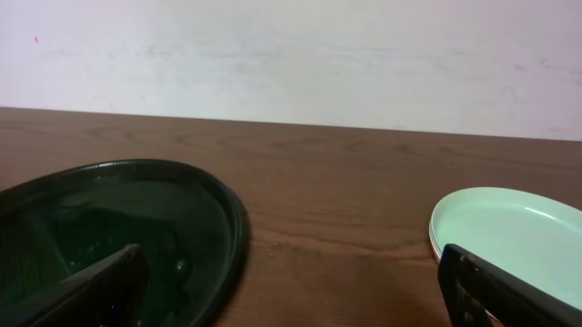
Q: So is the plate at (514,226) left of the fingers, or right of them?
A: Right
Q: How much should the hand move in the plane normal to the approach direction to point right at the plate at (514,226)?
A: Right by 26.6 centimetres and down by 14.2 centimetres
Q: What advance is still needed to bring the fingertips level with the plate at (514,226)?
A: 21.4 centimetres
